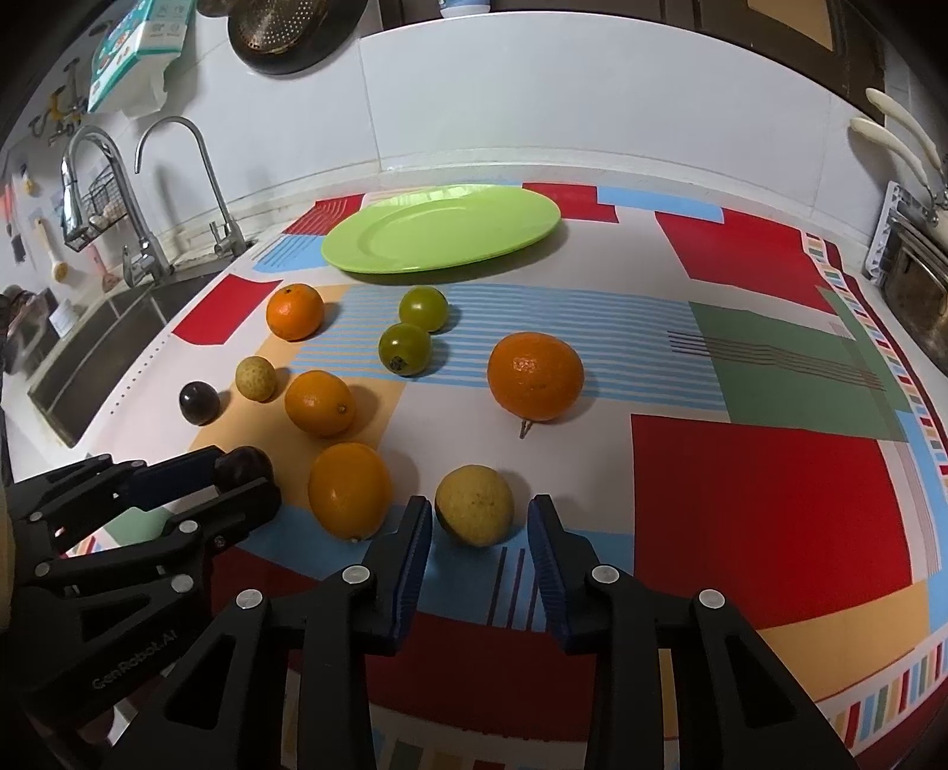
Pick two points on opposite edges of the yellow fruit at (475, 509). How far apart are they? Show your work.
Actual size ≈ 2.9 cm
Opposite edges: (465, 465), (485, 547)
Apparent size = √((485 - 465)² + (547 - 465)²) = 84 px
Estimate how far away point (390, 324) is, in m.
0.223
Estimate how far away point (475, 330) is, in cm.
20.9
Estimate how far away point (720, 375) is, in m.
0.171
